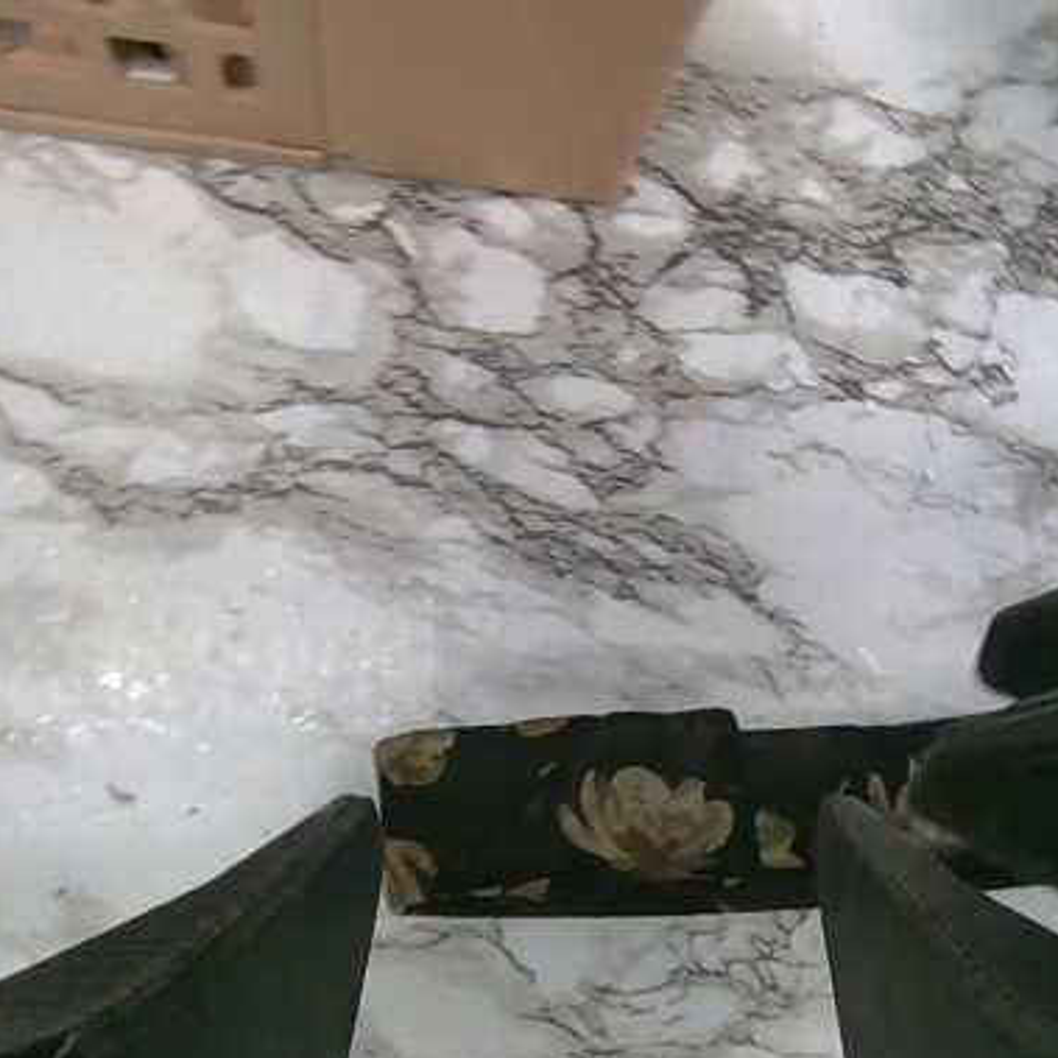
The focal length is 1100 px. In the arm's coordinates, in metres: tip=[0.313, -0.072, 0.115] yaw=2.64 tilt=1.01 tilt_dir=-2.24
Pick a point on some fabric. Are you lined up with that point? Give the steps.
Fabric: pixel (629, 810)
Going straight down, the gripper lands at: (527, 820)
Offset right in the image ≈ 0.020 m
Offset up in the image ≈ 0.002 m
Image right, in the arm's axes = (cos(yaw), sin(yaw)) = (cos(2.64), sin(2.64)) = (-0.877, 0.481)
Image up, in the arm's axes = (-sin(yaw), cos(yaw)) = (-0.481, -0.877)
Move = offset right × image right + offset up × image up = 0.020 × (-0.877, 0.481) + 0.002 × (-0.481, -0.877) = (-0.019, 0.008) m
Goal = tip + move = (0.313, -0.072) + (-0.019, 0.008) = (0.294, -0.064) m
Length of the move = √((-0.019)² + 0.008²) = 0.021 m
Lined up (within 0.02 m)? 0.021 ≥ 0.02, so no
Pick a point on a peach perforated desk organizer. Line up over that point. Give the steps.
Peach perforated desk organizer: pixel (506, 96)
Going straight down, the gripper lands at: (527, 820)
Offset right in the image ≈ -0.008 m
Offset up in the image ≈ 0.146 m
Image right, in the arm's axes = (cos(yaw), sin(yaw)) = (cos(2.64), sin(2.64)) = (-0.877, 0.481)
Image up, in the arm's axes = (-sin(yaw), cos(yaw)) = (-0.481, -0.877)
Move = offset right × image right + offset up × image up = -0.008 × (-0.877, 0.481) + 0.146 × (-0.481, -0.877) = (-0.063, -0.132) m
Goal = tip + move = (0.313, -0.072) + (-0.063, -0.132) = (0.250, -0.204) m
Length of the move = √((-0.063)² + (-0.132)²) = 0.146 m
Lined up already (within 0.02 m)? 0.146 ≥ 0.02, so no
